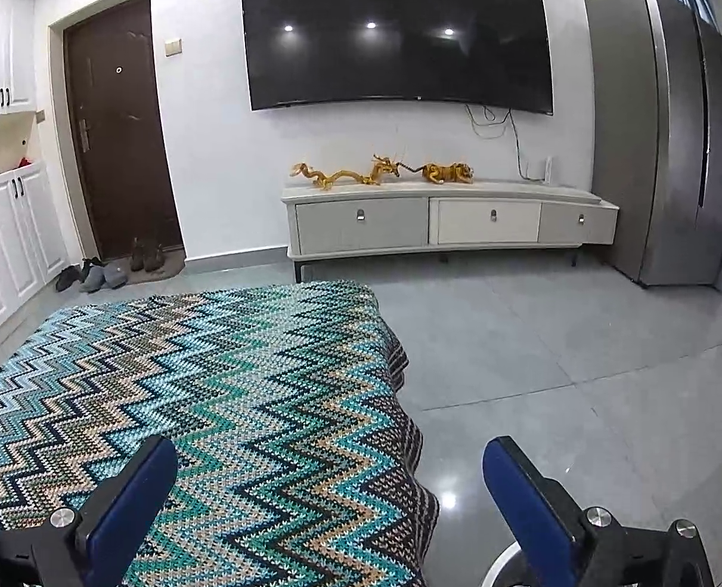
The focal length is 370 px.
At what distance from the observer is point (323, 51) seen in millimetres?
1430

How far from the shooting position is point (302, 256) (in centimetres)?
162.7

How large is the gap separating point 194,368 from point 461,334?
105.8cm

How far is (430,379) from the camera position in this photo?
1068 millimetres

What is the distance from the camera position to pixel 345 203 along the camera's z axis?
1.54 metres

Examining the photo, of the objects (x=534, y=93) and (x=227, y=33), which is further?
(x=534, y=93)

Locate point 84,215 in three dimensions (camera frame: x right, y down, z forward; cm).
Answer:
(-198.8, -64.5, 209.1)

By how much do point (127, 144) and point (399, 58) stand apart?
183.5cm

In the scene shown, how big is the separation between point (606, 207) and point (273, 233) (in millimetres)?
1853

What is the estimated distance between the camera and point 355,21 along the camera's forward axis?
54.15 inches

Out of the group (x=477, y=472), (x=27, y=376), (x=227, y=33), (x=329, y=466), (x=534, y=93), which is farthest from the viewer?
(x=534, y=93)

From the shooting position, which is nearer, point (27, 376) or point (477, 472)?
point (27, 376)

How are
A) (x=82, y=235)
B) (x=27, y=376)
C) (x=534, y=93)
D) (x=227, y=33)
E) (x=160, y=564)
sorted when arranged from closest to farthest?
1. (x=160, y=564)
2. (x=27, y=376)
3. (x=227, y=33)
4. (x=534, y=93)
5. (x=82, y=235)

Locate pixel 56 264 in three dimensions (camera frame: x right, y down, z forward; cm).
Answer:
(-211.0, -27.7, 191.5)

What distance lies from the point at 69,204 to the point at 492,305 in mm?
2679

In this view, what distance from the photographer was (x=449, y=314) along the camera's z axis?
4.619ft

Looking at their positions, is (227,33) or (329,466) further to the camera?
(227,33)

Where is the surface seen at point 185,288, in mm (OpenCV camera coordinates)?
(-884, -41, 1714)

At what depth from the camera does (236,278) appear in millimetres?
1773

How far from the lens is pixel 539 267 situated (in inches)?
71.39

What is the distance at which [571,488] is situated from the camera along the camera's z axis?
0.67 metres

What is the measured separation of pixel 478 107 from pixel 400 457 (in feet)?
6.22

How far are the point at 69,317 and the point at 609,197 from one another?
246.3cm
